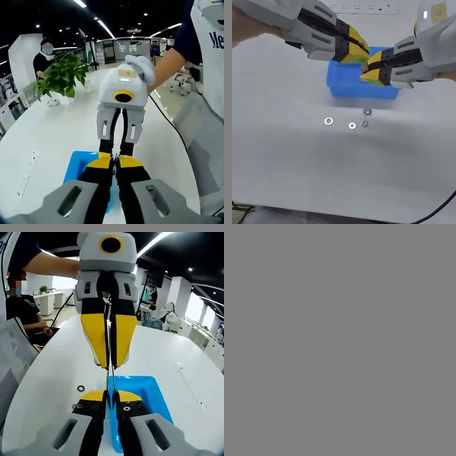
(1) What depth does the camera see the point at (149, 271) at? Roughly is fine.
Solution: 1403 millimetres
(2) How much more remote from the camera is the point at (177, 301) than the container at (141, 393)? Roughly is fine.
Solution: 2774 millimetres
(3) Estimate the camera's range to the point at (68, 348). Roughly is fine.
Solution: 353 millimetres
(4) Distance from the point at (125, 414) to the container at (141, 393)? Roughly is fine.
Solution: 208 millimetres
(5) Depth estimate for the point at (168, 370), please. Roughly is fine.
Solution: 348 millimetres
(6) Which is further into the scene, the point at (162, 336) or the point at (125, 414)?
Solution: the point at (162, 336)
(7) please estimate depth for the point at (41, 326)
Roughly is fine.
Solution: 753 millimetres
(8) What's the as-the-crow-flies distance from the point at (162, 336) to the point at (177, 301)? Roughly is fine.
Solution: 3604 millimetres
